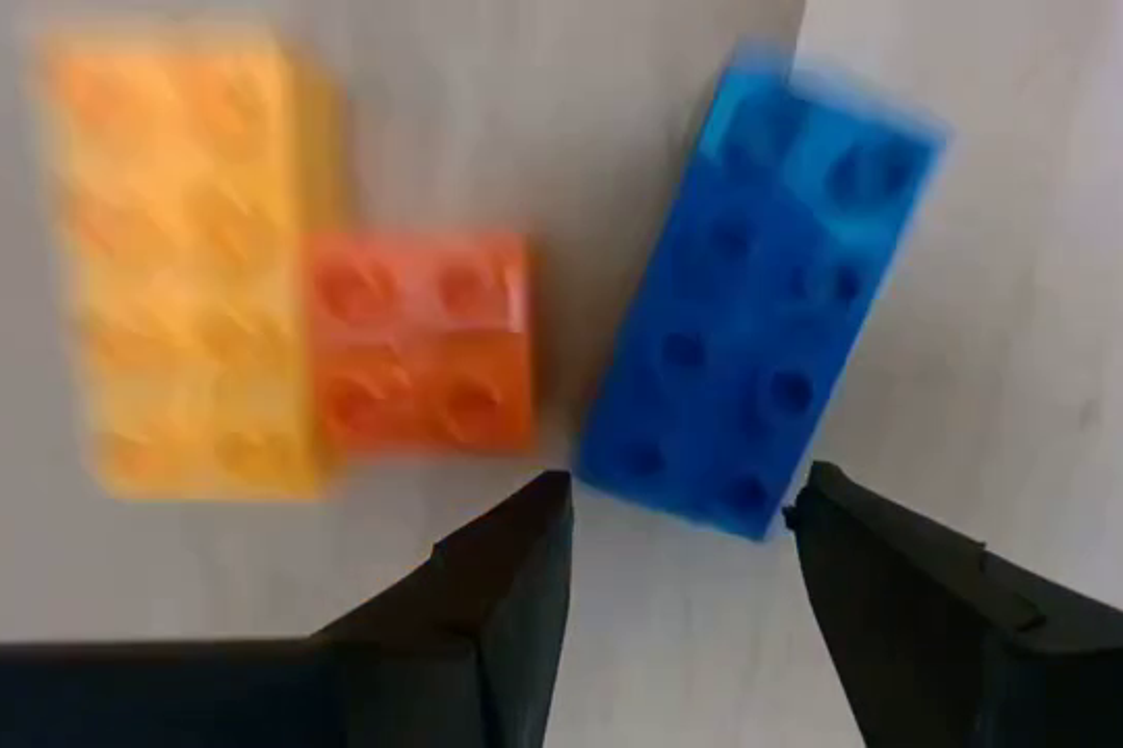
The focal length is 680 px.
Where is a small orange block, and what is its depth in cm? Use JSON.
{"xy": [416, 298], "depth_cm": 9.1}
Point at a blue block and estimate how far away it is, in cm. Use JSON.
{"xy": [810, 163], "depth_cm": 9.1}
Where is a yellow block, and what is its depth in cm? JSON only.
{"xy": [190, 111], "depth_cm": 8.6}
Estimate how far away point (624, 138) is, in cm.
10.6
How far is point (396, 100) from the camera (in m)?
0.104
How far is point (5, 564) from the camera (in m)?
0.118
